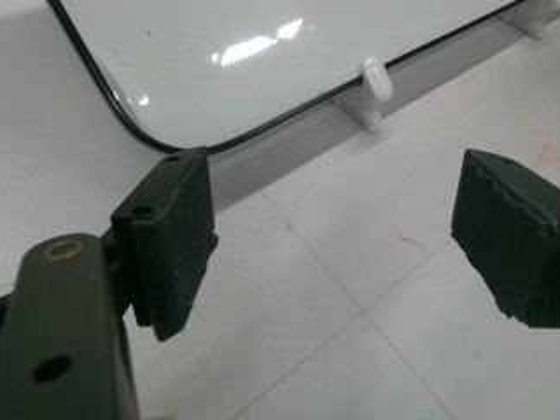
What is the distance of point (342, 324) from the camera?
0.495 ft

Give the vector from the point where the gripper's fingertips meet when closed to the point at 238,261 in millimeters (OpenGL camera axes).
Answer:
(-31, -27, -58)

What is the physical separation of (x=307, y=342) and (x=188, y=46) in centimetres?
12.5

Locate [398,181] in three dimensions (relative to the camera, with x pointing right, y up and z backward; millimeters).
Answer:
(61, 15, -191)

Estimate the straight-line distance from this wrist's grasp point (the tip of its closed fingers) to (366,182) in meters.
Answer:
0.089

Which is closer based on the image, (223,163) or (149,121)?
(149,121)

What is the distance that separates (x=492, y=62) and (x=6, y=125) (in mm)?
293

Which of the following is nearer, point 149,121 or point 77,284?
point 77,284

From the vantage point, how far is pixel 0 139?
0.658 ft

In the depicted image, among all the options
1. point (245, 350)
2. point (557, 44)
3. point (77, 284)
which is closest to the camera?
point (77, 284)

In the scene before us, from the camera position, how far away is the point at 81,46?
13.8 centimetres

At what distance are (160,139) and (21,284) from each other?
0.299 feet

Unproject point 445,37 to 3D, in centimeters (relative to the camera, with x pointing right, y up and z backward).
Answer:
(9.4, 9.8, -20.8)

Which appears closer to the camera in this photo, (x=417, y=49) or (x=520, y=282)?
(x=520, y=282)

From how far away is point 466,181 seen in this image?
0.328 ft

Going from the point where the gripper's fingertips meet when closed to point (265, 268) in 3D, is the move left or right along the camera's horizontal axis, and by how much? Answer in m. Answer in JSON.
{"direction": "left", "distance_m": 0.020}

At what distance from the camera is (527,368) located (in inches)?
5.60

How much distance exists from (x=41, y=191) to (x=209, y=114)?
9.1 centimetres

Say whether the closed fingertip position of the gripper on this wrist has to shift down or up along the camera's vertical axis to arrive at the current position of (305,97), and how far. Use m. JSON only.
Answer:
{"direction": "up", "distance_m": 0.047}

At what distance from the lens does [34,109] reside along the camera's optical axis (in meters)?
0.212

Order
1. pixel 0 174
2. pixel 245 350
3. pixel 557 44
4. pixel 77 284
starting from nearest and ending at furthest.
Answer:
pixel 77 284 → pixel 245 350 → pixel 0 174 → pixel 557 44

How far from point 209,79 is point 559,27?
283mm

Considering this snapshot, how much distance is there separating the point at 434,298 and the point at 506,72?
0.177m

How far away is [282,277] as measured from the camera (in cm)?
16.2

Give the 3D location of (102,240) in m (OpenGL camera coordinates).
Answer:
(-0.037, -0.006, -0.082)

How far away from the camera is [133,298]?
8.3 centimetres

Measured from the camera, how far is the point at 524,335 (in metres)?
0.149
